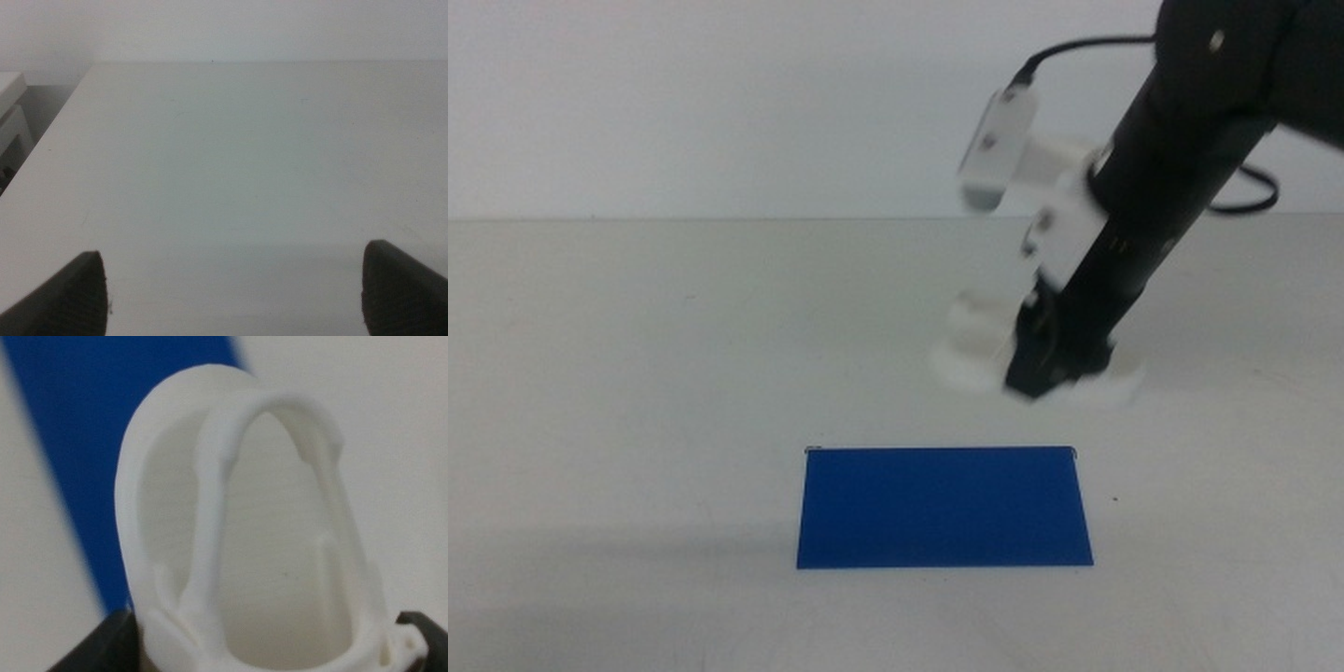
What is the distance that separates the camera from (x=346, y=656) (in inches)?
4.20

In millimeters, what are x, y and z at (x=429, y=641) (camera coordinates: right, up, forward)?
(38, -25, 98)

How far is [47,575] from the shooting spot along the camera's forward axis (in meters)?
0.242

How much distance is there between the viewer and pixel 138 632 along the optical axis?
4.34 inches

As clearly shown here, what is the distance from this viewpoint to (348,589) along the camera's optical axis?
24.4 cm

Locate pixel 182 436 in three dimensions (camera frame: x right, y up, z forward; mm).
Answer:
(-10, 16, 131)

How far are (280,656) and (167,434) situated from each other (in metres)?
0.058

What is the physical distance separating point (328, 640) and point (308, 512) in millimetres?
126

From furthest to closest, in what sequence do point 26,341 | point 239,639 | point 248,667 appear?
point 26,341, point 239,639, point 248,667

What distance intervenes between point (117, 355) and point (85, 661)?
174 millimetres

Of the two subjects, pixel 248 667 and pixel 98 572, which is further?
pixel 98 572

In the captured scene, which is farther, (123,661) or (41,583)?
(41,583)

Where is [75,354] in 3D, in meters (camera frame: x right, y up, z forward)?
(-0.064, 0.065, 0.237)

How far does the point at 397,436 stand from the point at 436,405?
23mm

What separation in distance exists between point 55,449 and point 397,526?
0.520ft

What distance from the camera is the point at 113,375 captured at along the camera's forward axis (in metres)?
0.237

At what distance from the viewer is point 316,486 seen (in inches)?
9.75

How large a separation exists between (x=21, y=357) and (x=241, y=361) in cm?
9.6

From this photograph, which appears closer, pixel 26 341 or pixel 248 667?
pixel 248 667

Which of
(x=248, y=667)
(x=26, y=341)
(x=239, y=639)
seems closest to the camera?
(x=248, y=667)

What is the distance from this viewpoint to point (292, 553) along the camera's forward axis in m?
0.131

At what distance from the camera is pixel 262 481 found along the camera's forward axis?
0.131 metres

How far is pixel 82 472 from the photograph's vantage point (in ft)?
0.786
